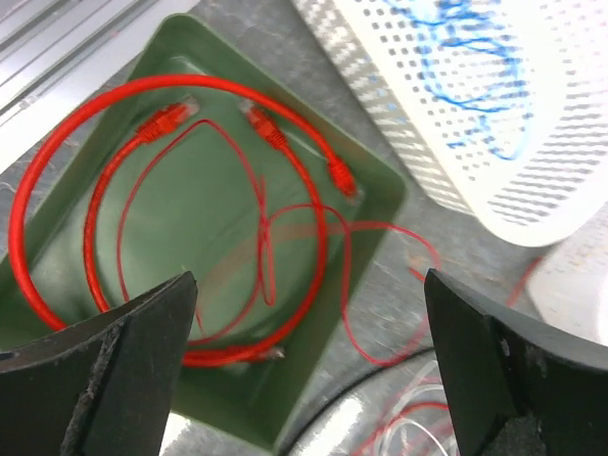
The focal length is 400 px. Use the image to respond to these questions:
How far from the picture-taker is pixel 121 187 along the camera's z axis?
0.860 feet

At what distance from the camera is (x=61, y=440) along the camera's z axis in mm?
71

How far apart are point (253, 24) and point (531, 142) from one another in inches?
10.85

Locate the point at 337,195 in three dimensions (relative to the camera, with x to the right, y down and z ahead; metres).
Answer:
(0.027, -0.025, 0.317)

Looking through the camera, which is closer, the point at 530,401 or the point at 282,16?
the point at 530,401

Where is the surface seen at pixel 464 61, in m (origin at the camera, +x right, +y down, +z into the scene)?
(0.140, -0.145, 0.345)

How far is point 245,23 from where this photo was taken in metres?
0.29

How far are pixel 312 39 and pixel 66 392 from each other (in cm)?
29.2

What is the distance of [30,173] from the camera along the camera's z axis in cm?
18.5

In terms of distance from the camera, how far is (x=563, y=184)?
320mm

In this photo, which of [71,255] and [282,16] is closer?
[71,255]

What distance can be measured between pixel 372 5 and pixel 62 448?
337mm

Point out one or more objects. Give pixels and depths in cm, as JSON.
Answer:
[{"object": "green tray", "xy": [375, 190], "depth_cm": 30.4}]

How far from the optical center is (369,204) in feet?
1.02

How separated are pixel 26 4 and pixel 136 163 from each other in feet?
0.38

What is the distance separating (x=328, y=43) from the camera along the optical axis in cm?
28.3

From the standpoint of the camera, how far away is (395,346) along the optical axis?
34.6cm

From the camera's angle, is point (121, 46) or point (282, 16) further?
point (282, 16)
